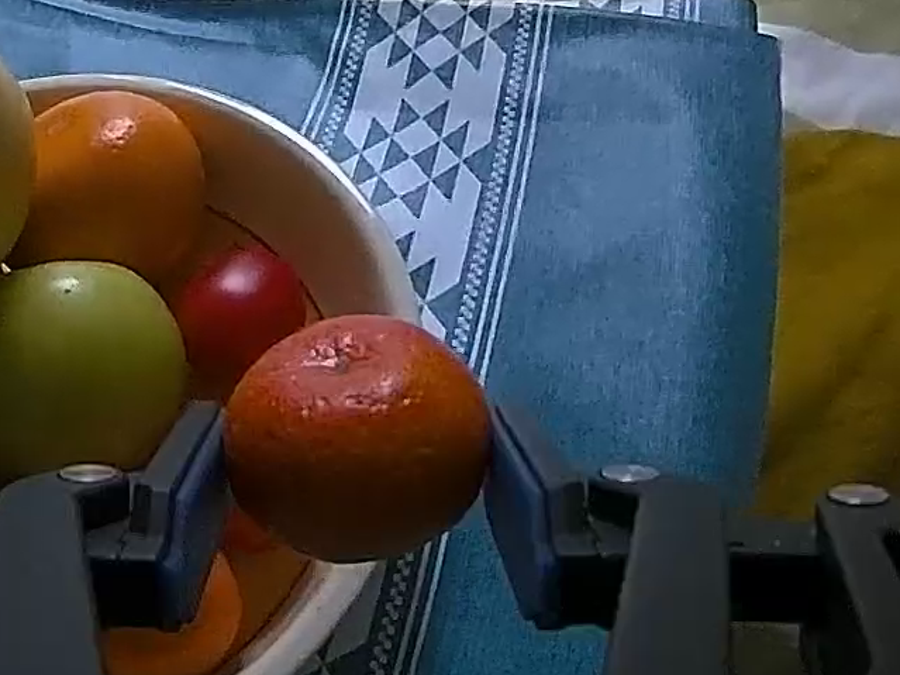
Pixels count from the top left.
Measured side to side, is the tangerine at (354, 429) larger than 2 cm? Return a boolean. true
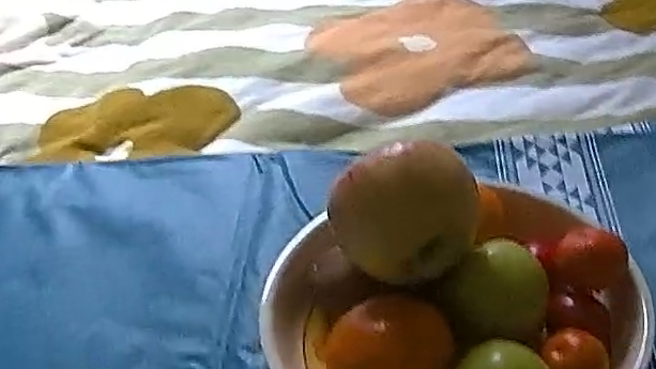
Measured side to side, is the large apple at (401, 213) larger than 3.3 cm? Return a boolean. true
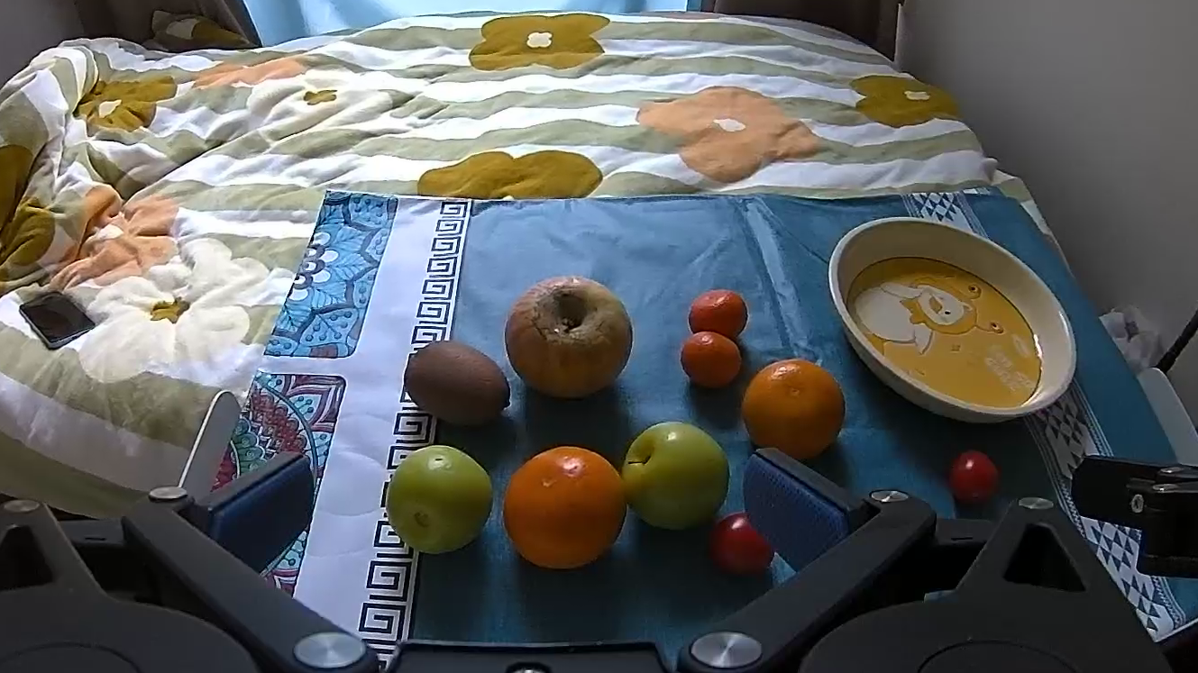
Measured side to side, is the orange at (567, 495) larger than 9 cm? Return a boolean. false
